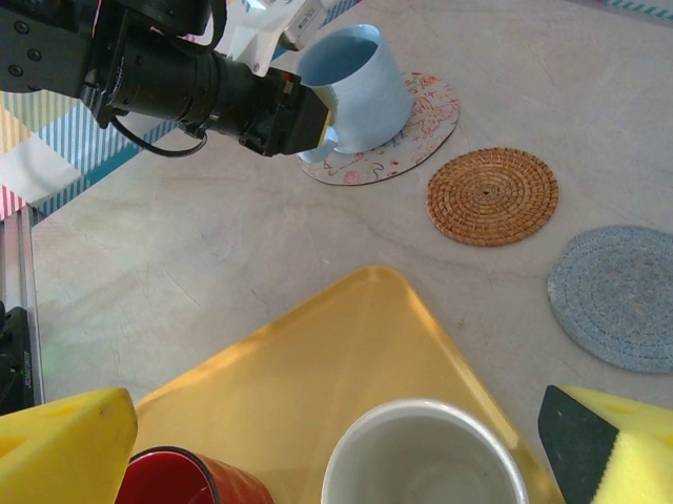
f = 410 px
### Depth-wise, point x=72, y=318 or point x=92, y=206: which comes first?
Point x=72, y=318.

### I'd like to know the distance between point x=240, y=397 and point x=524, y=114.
36.6 cm.

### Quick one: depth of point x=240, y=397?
33.0 cm.

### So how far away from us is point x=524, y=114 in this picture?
39.6 cm.

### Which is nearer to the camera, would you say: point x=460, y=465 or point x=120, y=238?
Point x=460, y=465.

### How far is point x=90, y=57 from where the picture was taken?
23.4 cm.

